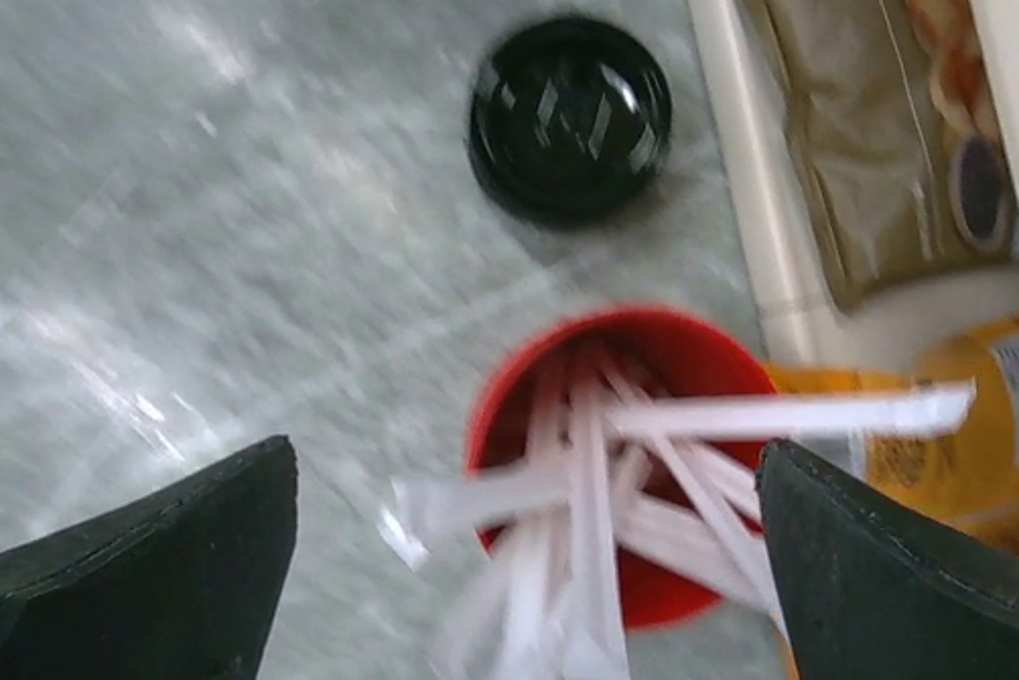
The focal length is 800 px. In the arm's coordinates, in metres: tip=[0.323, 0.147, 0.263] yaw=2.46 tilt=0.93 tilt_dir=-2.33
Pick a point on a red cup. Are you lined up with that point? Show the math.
Red cup: at (685, 372)
Going straight down, the gripper lands at: (505, 423)
Gap right in the picture ≈ 0.073 m
Gap up in the picture ≈ 0.021 m
Picture right, in the arm's axes = (cos(yaw), sin(yaw)) = (cos(2.46), sin(2.46)) = (-0.777, 0.630)
Picture up, in the arm's axes = (-sin(yaw), cos(yaw)) = (-0.630, -0.777)
Move = gap right × picture right + gap up × picture up = 0.073 × (-0.777, 0.630) + 0.021 × (-0.630, -0.777) = (-0.070, 0.030) m
Goal = tip + move = (0.323, 0.147) + (-0.070, 0.030) = (0.253, 0.177) m
Distance to move = √((-0.070)² + 0.030²) = 0.076 m
Lined up (within 0.02 m)? 0.076 ≥ 0.02, so no
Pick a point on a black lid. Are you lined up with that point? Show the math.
Black lid: at (571, 108)
Going straight down, the gripper lands at: (505, 423)
Gap right in the picture ≈ 0.029 m
Gap up in the picture ≈ 0.140 m
Picture right, in the arm's axes = (cos(yaw), sin(yaw)) = (cos(2.46), sin(2.46)) = (-0.777, 0.630)
Picture up, in the arm's axes = (-sin(yaw), cos(yaw)) = (-0.630, -0.777)
Move = gap right × picture right + gap up × picture up = 0.029 × (-0.777, 0.630) + 0.140 × (-0.630, -0.777) = (-0.111, -0.091) m
Goal = tip + move = (0.323, 0.147) + (-0.111, -0.091) = (0.212, 0.056) m
Distance to move = √((-0.111)² + (-0.091)²) = 0.144 m
Lined up (within 0.02 m)? 0.144 ≥ 0.02, so no
